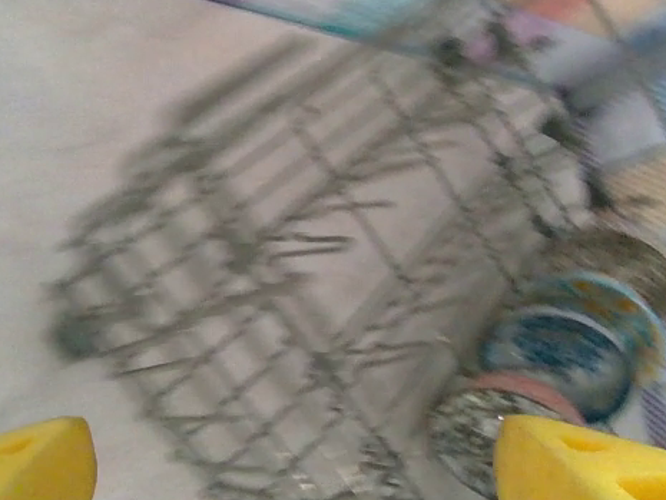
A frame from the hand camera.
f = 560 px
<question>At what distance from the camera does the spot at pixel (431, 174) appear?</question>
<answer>569 millimeters</answer>
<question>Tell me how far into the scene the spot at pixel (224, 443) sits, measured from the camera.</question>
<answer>375 millimeters</answer>
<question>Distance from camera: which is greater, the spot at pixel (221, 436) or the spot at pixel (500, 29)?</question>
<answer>the spot at pixel (500, 29)</answer>
